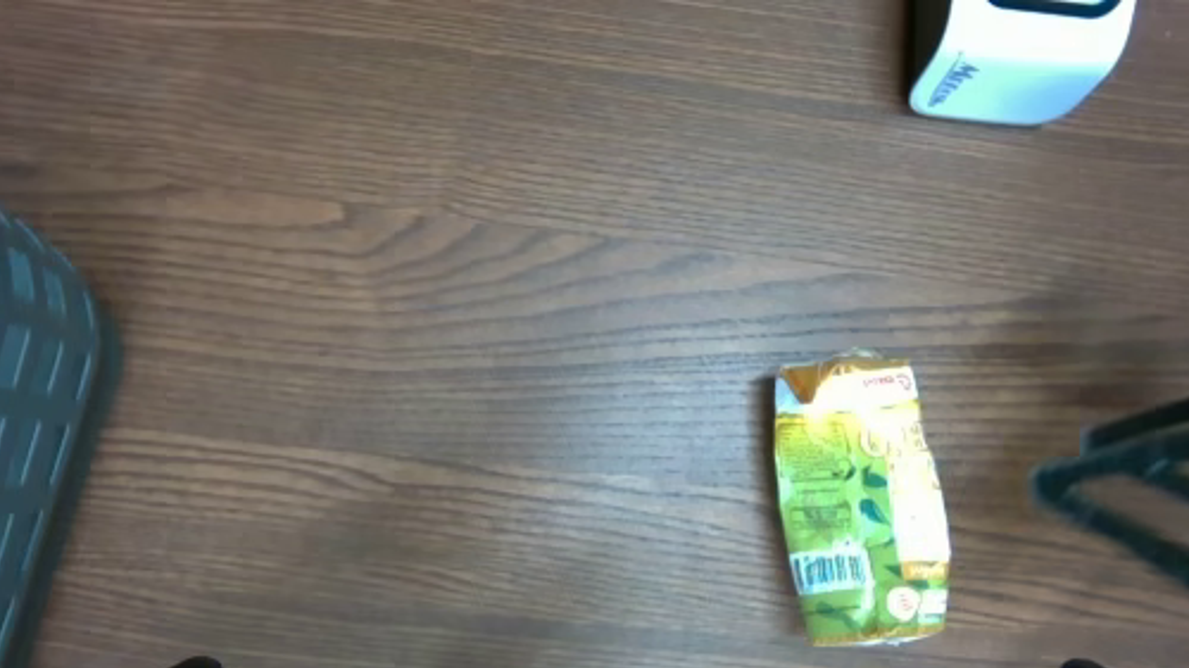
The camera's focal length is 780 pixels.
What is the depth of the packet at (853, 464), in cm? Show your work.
Actual size ≈ 13.1 cm
Edge pixels: (834, 356), (885, 642)
Apparent size = sqrt((885 - 834)^2 + (642 - 356)^2) = 291 px
Depth = focal length * actual size / apparent size = 780 * 13.1 / 291 = 35.1 cm
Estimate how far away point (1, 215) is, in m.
0.275
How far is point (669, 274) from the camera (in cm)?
39.5
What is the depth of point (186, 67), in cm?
38.1
